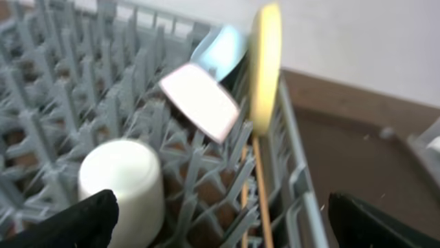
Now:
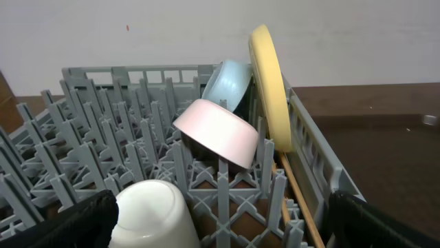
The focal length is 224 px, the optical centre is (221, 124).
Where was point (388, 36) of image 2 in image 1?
[382, 45]
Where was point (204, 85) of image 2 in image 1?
[196, 44]
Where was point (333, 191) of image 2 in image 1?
[291, 183]
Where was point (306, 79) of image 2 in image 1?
[296, 64]
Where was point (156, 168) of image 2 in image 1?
[131, 119]
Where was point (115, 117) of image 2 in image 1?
[95, 53]
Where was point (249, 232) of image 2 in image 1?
[207, 198]
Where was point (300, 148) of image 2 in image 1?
[273, 135]
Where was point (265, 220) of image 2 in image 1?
[225, 192]
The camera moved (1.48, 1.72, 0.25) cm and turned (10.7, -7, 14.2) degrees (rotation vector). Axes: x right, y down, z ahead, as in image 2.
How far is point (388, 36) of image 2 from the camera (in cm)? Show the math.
Match in image 1: (382, 45)
Lens distortion: small
Corrected for the turn = (382, 45) rotated by (-10.7, 7, -14.2) degrees = (394, 44)
Parallax in y = 44 - 36 = 8 px, too small to triangulate
Depth by eye ≈ 55.6 cm
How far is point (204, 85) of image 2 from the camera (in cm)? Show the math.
Match in image 1: (196, 44)
Lens distortion: small
Corrected for the turn = (196, 44) rotated by (-10.7, 7, -14.2) degrees = (211, 94)
Parallax in y = 94 - 85 = 9 px, too small to triangulate
Depth by eye ≈ 50.4 cm
